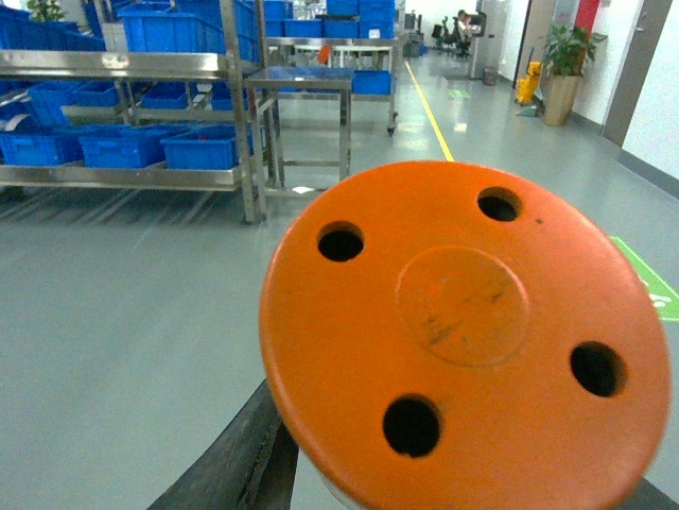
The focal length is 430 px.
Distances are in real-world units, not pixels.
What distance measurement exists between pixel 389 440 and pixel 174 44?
2199 millimetres

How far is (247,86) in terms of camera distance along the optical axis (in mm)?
2095

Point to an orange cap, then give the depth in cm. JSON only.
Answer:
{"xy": [462, 330], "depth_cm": 7.7}

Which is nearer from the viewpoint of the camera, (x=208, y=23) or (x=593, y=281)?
(x=593, y=281)

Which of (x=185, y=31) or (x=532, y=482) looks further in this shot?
(x=185, y=31)

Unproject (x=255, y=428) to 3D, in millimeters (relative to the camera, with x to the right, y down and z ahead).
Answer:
(-17, 30, 78)

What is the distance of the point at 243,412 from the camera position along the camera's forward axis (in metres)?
0.083

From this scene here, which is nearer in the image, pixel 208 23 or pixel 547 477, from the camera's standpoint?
pixel 547 477

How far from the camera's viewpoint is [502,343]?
76 millimetres

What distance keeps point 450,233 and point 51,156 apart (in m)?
2.763

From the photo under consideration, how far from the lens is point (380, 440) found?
0.223 ft

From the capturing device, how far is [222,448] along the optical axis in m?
0.074

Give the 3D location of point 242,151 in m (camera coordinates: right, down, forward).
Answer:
(-0.551, -0.589, 2.218)

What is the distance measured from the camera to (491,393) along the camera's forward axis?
0.237ft

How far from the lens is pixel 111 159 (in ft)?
7.273

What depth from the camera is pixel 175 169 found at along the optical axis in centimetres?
218.0

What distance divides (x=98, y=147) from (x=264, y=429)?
8.364 feet

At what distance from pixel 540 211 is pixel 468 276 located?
2.3 centimetres
